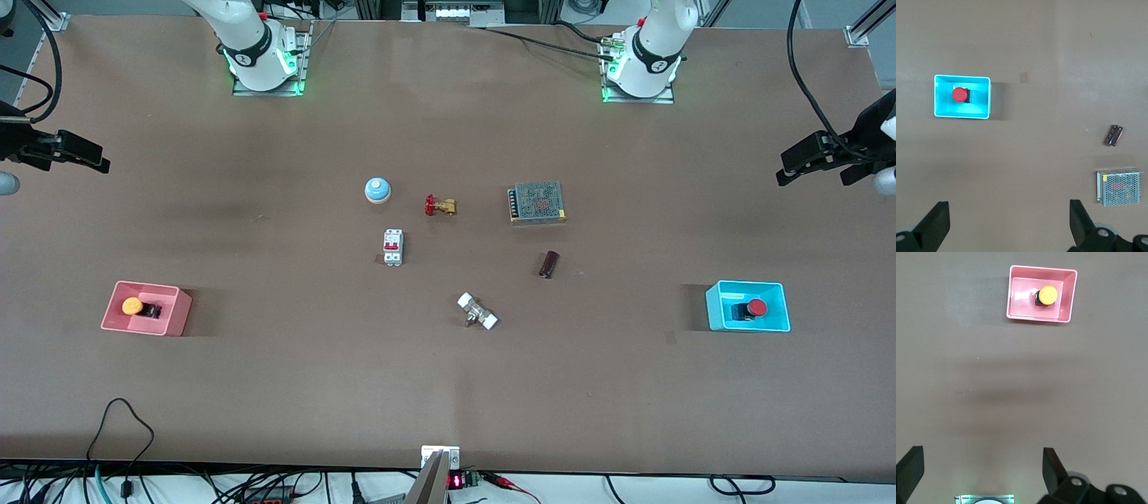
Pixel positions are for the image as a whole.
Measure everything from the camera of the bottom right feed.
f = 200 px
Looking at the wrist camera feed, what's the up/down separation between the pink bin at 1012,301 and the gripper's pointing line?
up: 0.211 metres

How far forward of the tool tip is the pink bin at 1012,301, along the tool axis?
0.374 metres

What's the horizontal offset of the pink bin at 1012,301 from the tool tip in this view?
right: 0.050 metres

